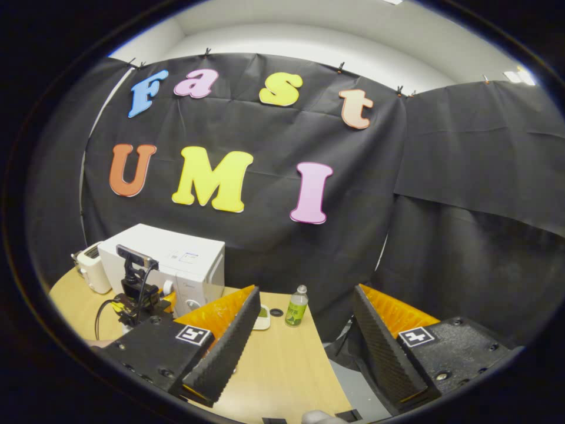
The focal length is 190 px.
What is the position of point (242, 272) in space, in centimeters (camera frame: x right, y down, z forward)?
(-20.9, 34.8, 90.1)

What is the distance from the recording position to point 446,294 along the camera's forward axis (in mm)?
439

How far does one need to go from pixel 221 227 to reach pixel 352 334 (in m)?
1.13

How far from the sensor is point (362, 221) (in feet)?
2.94

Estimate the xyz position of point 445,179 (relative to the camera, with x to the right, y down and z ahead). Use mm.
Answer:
(672, -161, 553)

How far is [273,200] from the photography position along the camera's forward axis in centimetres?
86.4

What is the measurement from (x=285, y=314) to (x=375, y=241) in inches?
24.76

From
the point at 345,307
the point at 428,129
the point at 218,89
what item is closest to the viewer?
the point at 428,129

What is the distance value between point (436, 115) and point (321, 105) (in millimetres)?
618

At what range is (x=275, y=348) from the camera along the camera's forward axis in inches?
17.77

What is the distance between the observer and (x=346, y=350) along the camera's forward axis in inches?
36.20

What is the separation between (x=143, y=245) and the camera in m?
0.53

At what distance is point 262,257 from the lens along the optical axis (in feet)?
2.93

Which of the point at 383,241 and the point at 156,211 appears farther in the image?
the point at 383,241

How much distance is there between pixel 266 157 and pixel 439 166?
2.626 ft

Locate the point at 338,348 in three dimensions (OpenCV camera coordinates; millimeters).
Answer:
(365, 1126, 971)

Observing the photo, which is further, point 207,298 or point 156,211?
point 156,211

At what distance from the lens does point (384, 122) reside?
2.660 ft

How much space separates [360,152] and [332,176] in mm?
205

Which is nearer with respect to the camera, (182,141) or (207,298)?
(207,298)

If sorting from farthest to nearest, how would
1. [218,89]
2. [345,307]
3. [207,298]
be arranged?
[345,307] > [218,89] > [207,298]

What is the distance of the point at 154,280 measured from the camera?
16.69 inches

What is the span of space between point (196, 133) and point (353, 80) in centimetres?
93.8
